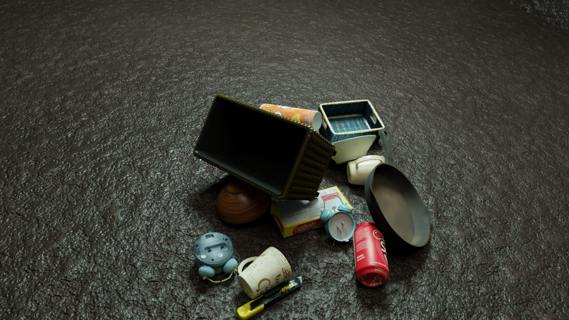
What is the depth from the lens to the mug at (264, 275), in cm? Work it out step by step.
Edges: (240, 284), (286, 258)
Real span across the line of sight ≈ 11.8 cm
Span in the image = √((286 − 240)² + (284 − 258)²) = 53 px
Focal length ≈ 410 px
Depth = focal length × real span ÷ span in the image = 410 × 11.8 ÷ 53 = 91.3 cm
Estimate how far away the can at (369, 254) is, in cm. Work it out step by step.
Edges: (370, 222), (372, 286)
Real span across the line of sight ≈ 15.3 cm
Span in the image = √((372 − 370)² + (286 − 222)²) = 64 px
Depth = focal length × real span ÷ span in the image = 410 × 15.3 ÷ 64 = 98.0 cm
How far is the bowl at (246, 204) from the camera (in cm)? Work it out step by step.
Edges: (216, 201), (271, 201)
Real span across the line of sight ≈ 14.2 cm
Span in the image = 271 − 216 = 55 px
Depth = focal length × real span ÷ span in the image = 410 × 14.2 ÷ 55 = 105.9 cm
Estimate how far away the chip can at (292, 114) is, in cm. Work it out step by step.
Edges: (263, 104), (320, 127)
Real span across the line of sight ≈ 20.1 cm
Span in the image = √((320 − 263)² + (127 − 104)²) = 61 px
Depth = focal length × real span ÷ span in the image = 410 × 20.1 ÷ 61 = 135.1 cm
